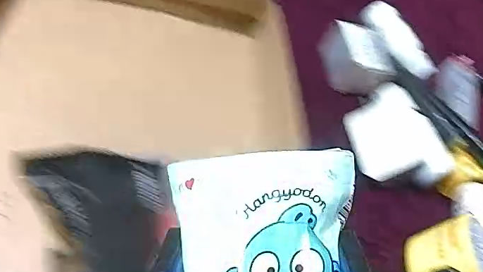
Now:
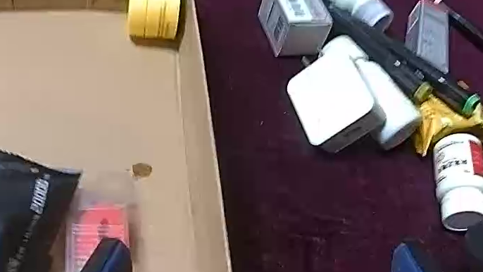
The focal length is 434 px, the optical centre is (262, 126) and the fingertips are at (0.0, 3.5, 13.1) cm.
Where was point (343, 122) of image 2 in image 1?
[397, 163]
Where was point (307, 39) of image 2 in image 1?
[367, 82]
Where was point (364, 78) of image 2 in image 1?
[416, 128]
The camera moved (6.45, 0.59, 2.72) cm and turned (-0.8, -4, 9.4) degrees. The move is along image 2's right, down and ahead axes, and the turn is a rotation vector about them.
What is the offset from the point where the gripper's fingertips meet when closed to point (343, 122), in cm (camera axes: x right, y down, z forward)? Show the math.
Match in image 1: (397, 163)
Lens distortion: small
With the camera's turn undone = (397, 163) rotated by (0.8, 4, -9.4) degrees = (435, 132)
Disparity in x = 435 − 343 = 92 px
Pixels from centre = 435 − 262 = 173 px
Depth = (focal length × move right − pixels from centre × move ahead) ÷ disparity = (434 × 6.45 − 173 × 2.72) ÷ 92 = (2799.3 − 470.56) ÷ 92 = 2328.74 ÷ 92 = 25.3 cm
Right of the camera = (x − centre x) × depth ÷ focal length = (343 − 262) × 25.3 ÷ 434 = 4.7 cm
Down from the camera = (y − centre y) × depth ÷ focal length = (122 − 126) × 25.3 ÷ 434 = -0.2 cm
From the fingertips = (right, down, depth) − fingertips = (4.7, -0.2, 25.3) − (0.0, 3.5, 13.1) = (4.7, -3.7, 12.2) cm
Between the fingers? no
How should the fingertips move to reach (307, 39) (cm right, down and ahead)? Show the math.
Match in image 1: (367, 82)
Lens distortion: small
With the camera's turn undone = (367, 82) rotated by (0.8, 4, -9.4) degrees = (390, 56)
Disparity in x = 390 − 307 = 83 px
Pixels from centre = 390 − 262 = 128 px
Depth = (focal length × move right − pixels from centre × move ahead) ÷ disparity = (434 × 6.45 − 128 × 2.72) ÷ 83 = (2799.3 − 348.16) ÷ 83 = 2451.14 ÷ 83 = 29.5 cm
Right of the camera = (x − centre x) × depth ÷ focal length = (307 − 262) × 29.5 ÷ 434 = 3.1 cm
Down from the camera = (y − centre y) × depth ÷ focal length = (39 − 126) × 29.5 ÷ 434 = -5.9 cm
From the fingertips = (right, down, depth) − fingertips = (3.1, -5.9, 29.5) − (0.0, 3.5, 13.1) = (3.1, -9.4, 16.4) cm
Between the fingers? no
